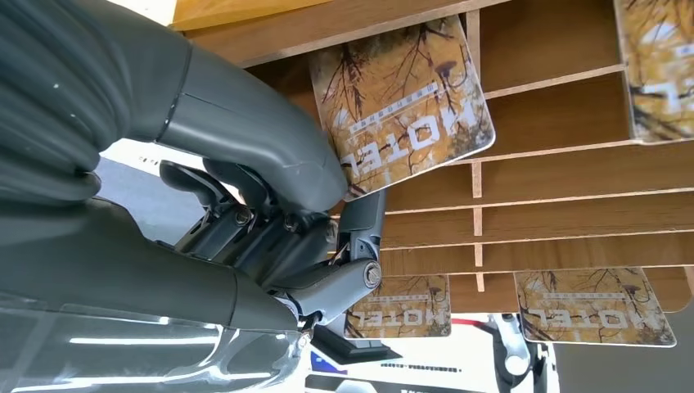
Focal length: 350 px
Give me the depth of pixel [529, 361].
168.0 cm
